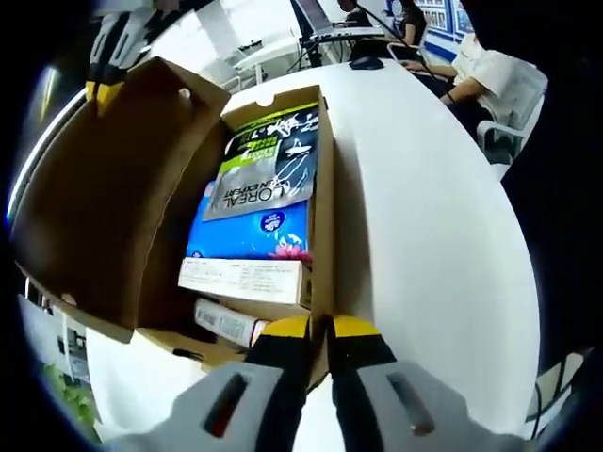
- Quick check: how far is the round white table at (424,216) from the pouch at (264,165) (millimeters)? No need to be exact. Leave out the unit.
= 169
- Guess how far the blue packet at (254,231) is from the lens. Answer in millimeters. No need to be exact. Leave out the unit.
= 157
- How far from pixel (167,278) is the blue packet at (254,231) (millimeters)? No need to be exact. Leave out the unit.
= 106
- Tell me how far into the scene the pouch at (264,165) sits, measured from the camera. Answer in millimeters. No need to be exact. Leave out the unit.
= 186
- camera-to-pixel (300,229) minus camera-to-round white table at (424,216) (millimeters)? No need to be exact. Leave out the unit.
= -33
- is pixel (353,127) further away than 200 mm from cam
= yes
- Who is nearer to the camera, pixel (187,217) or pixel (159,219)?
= pixel (159,219)
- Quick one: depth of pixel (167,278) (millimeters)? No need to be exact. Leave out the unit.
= 150
